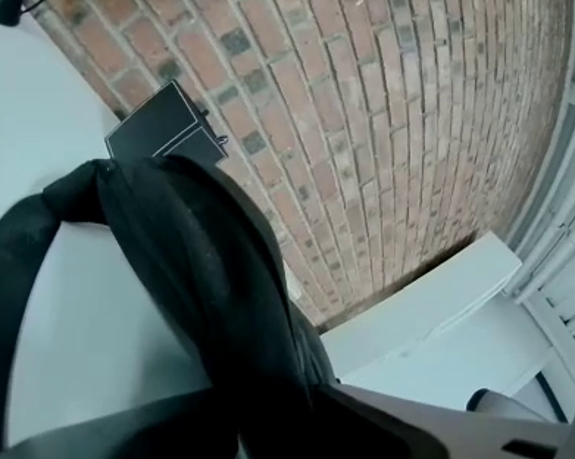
Q: What's the distance from my viewpoint to the spot at (263, 122) (centimeters)?
A: 44.1
Q: How far does the camera sit from the spot at (402, 269) (centimeters)?
A: 106.2
Q: Which is nearer in depth, the spot at (322, 221) or the spot at (343, 315)?
A: spot at (322, 221)
Q: At what distance from the camera does the spot at (311, 275) appear (centimeters)?
A: 80.9
Q: Which sits further from the lens, the spot at (224, 164) or the spot at (337, 184)?
A: spot at (337, 184)
Q: Measure the straight-line distance from the spot at (337, 184) to the spot at (263, 122). Use centimeters.
A: 25.5
